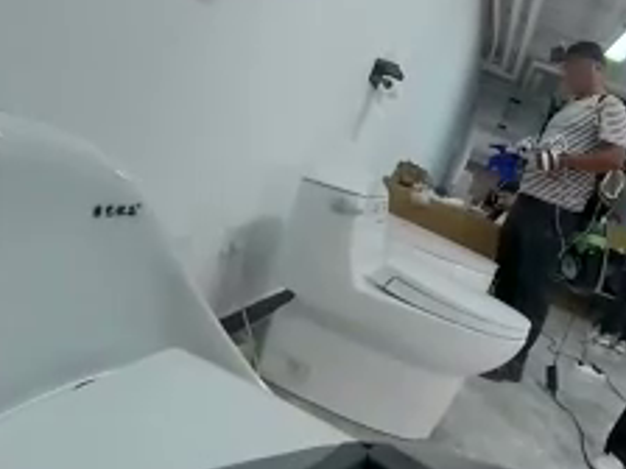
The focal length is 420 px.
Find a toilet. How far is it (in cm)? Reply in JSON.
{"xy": [381, 336], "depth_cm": 112.1}
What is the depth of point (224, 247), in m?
1.12
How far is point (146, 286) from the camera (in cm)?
37.6
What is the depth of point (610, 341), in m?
2.94
